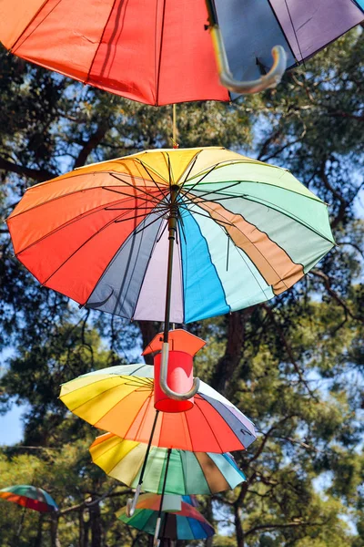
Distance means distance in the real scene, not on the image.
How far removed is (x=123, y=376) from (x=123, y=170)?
163 centimetres

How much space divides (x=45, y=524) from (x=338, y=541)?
705cm

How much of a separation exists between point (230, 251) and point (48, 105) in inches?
181

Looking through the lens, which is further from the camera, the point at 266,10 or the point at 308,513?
the point at 308,513

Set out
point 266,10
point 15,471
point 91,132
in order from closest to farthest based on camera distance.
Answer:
point 266,10
point 91,132
point 15,471

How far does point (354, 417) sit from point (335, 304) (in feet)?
7.52

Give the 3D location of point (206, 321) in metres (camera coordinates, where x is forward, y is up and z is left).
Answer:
(10.27, -0.72, -0.36)

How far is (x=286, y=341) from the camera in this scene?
27.7 ft

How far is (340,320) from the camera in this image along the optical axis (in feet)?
32.6

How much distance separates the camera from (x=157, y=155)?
230 cm

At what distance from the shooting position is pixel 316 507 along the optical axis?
388 inches

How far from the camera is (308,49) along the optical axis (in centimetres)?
213

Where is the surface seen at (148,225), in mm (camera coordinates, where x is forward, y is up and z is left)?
(3045, 214, 149)

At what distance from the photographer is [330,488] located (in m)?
11.1

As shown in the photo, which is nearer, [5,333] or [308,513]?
[5,333]

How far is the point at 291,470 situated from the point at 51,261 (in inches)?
326

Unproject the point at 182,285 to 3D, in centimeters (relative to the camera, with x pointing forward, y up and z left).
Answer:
(311, -6, 0)

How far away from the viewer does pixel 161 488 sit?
179 inches

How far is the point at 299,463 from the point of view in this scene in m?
11.0

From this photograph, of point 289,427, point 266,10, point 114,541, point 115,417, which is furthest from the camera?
point 114,541

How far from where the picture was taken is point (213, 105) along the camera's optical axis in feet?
23.6

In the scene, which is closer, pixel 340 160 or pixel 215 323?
pixel 340 160

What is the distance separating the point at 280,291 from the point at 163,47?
125 centimetres
